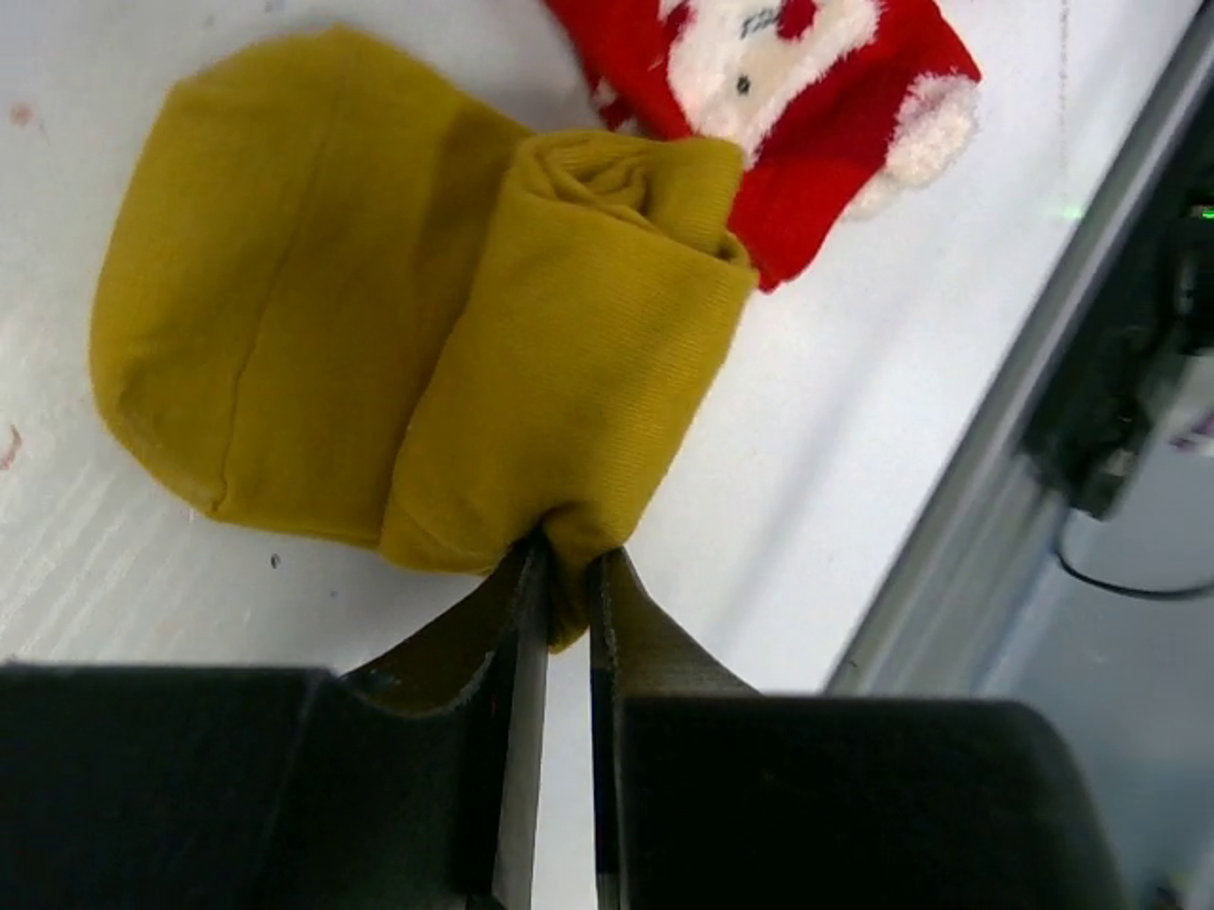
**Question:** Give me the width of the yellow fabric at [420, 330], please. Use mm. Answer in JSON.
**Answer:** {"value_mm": 92}

